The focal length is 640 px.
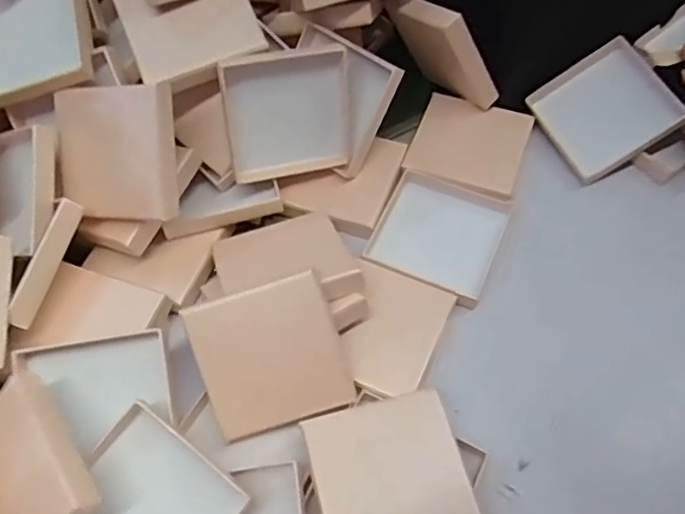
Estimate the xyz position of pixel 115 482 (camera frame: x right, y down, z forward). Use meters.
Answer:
(-0.111, 0.111, 0.312)

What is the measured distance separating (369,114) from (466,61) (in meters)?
0.08

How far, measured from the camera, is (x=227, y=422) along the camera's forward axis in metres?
0.34

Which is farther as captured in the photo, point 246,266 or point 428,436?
point 246,266

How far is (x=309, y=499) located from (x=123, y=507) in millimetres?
91

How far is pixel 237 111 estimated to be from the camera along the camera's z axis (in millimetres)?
385

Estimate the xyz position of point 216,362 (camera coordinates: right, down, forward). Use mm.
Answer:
(-68, 57, 341)

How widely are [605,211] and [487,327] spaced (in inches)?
4.75

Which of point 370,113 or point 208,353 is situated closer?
point 208,353

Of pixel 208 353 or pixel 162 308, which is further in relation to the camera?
pixel 162 308

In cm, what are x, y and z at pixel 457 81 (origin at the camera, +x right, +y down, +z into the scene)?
(8.1, -12.4, 44.8)

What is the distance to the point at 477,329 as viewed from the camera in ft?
1.25

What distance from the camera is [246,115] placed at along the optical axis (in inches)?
15.30

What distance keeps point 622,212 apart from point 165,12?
31.6 centimetres

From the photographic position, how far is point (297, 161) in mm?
412

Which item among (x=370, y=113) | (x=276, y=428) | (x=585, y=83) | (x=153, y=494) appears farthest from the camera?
(x=585, y=83)

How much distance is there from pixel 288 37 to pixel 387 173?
0.11 m

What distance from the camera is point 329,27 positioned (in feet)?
1.40

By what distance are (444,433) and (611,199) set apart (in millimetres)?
210

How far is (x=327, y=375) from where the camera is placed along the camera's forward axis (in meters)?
0.35

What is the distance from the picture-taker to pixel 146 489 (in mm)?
313

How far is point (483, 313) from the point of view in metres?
0.39

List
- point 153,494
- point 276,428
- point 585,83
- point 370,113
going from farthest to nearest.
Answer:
point 585,83 → point 370,113 → point 276,428 → point 153,494
